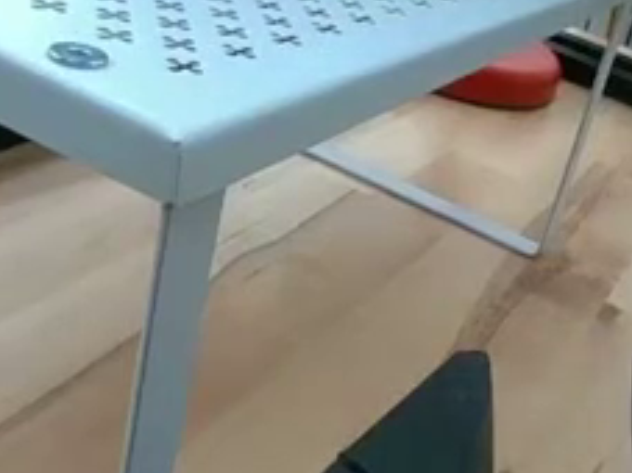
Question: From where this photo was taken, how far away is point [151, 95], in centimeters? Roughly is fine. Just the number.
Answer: 16

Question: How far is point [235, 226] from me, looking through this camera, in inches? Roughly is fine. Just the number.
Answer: 18

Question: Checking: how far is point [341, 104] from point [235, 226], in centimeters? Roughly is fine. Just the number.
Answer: 27

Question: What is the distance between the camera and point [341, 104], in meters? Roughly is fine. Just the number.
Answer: 0.18

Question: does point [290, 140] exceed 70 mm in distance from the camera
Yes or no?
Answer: yes

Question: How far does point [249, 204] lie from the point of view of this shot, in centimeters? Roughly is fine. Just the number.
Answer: 47

